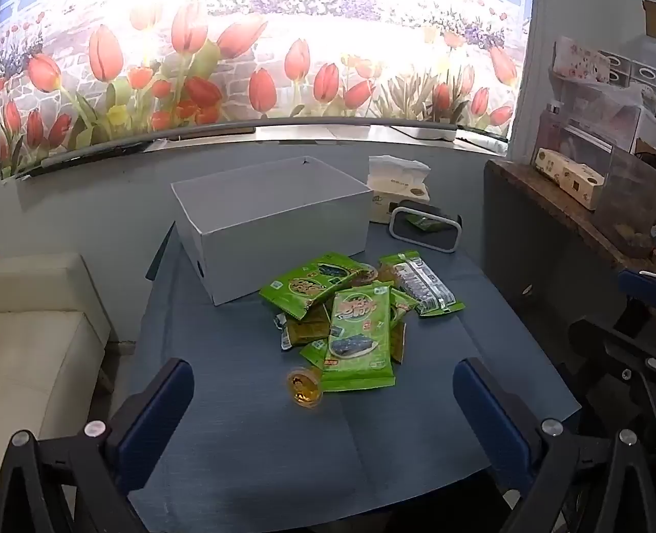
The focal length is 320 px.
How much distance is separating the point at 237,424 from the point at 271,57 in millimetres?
666

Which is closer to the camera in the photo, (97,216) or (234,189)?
(234,189)

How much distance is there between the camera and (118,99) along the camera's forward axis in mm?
498

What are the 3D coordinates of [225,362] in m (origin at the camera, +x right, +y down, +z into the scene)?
(-0.124, 0.117, 0.357)

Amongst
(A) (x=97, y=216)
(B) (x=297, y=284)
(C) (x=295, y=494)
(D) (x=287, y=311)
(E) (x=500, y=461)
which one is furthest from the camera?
(A) (x=97, y=216)

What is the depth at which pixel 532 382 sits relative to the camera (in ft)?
1.14

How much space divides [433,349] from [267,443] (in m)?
0.24

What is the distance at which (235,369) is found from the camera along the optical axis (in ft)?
1.15

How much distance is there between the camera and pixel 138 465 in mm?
61

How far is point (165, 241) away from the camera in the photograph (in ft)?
2.31

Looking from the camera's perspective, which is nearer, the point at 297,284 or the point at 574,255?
the point at 297,284

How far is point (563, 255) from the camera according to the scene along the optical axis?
1186mm

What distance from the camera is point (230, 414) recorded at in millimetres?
302

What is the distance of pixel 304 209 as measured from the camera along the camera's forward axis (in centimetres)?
43.6

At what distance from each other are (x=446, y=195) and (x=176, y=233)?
28.88 inches

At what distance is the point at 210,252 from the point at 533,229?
46.24 inches

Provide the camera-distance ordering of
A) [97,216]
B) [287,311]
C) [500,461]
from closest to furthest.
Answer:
[500,461]
[287,311]
[97,216]

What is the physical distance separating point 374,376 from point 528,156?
3.077 ft

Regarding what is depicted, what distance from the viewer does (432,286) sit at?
0.47 meters

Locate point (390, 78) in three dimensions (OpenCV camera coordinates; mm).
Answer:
(151, -453, 653)

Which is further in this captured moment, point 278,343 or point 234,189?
point 234,189

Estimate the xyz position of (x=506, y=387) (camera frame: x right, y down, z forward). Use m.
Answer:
(0.233, 0.158, 0.344)

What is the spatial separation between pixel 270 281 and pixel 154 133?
0.44m
